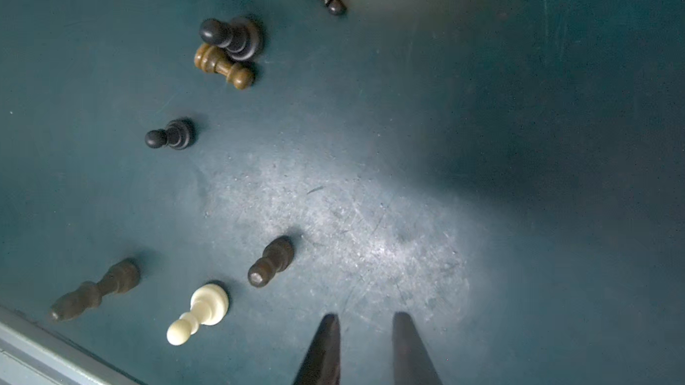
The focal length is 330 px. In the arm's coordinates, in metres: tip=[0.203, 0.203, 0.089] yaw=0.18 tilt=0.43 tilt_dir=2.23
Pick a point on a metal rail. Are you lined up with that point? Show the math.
Metal rail: pixel (5, 364)
Where the gripper would land: (387, 237)
Offset right in the picture ≈ -0.274 m
Offset up in the picture ≈ -0.109 m
Picture right, in the arm's axes = (cos(yaw), sin(yaw)) = (cos(0.18), sin(0.18)) = (0.984, 0.179)
Picture up, in the arm's axes = (-sin(yaw), cos(yaw)) = (-0.179, 0.984)
Move = offset right * picture right + offset up * picture up = -0.274 * (0.984, 0.179) + (-0.109) * (-0.179, 0.984) = (-0.250, -0.156) m
Target = tip + move = (0.203, 0.203) + (-0.250, -0.156) = (-0.047, 0.047) m
Distance to move = sqrt((-0.250)^2 + (-0.156)^2) = 0.295 m
Lined up (within 0.02 m)? 0.295 >= 0.02, so no
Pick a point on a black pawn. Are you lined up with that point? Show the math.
Black pawn: pixel (171, 134)
Where the gripper would land: (387, 237)
Offset right in the picture ≈ -0.118 m
Offset up in the picture ≈ 0.049 m
Picture right, in the arm's axes = (cos(yaw), sin(yaw)) = (cos(0.18), sin(0.18)) = (0.984, 0.179)
Picture up, in the arm's axes = (-sin(yaw), cos(yaw)) = (-0.179, 0.984)
Move = offset right * picture right + offset up * picture up = -0.118 * (0.984, 0.179) + 0.049 * (-0.179, 0.984) = (-0.125, 0.027) m
Target = tip + move = (0.203, 0.203) + (-0.125, 0.027) = (0.078, 0.230) m
Distance to move = sqrt((-0.125)^2 + 0.027^2) = 0.128 m
Lined up (within 0.02 m)? 0.128 >= 0.02, so no
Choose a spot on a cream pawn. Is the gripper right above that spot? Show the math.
Cream pawn: pixel (199, 313)
Where the gripper would land: (387, 237)
Offset right in the picture ≈ -0.103 m
Offset up in the picture ≈ -0.044 m
Picture right, in the arm's axes = (cos(yaw), sin(yaw)) = (cos(0.18), sin(0.18)) = (0.984, 0.179)
Picture up, in the arm's axes = (-sin(yaw), cos(yaw)) = (-0.179, 0.984)
Move = offset right * picture right + offset up * picture up = -0.103 * (0.984, 0.179) + (-0.044) * (-0.179, 0.984) = (-0.093, -0.062) m
Target = tip + move = (0.203, 0.203) + (-0.093, -0.062) = (0.110, 0.141) m
Distance to move = sqrt((-0.093)^2 + (-0.062)^2) = 0.112 m
Lined up (within 0.02 m)? 0.112 >= 0.02, so no
